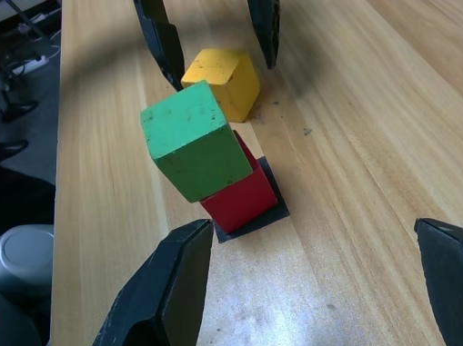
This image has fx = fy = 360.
Operator: At a 2 cm opening, is the green block seen at 192,143 narrow enough for the gripper fingers?
Robot: no
Operator: Tell me whether the yellow cube seen at 228,72 needs to go down or up in the image to reach the red block seen at 246,199.
Robot: down
Operator: From where the camera sits, is the yellow cube seen at 228,72 closer or farther than the green block seen at 192,143?
Robot: farther
Operator: Compared to the green block seen at 192,143, which way vertically is the yellow cube seen at 228,72 in the image, down or up?
Robot: up
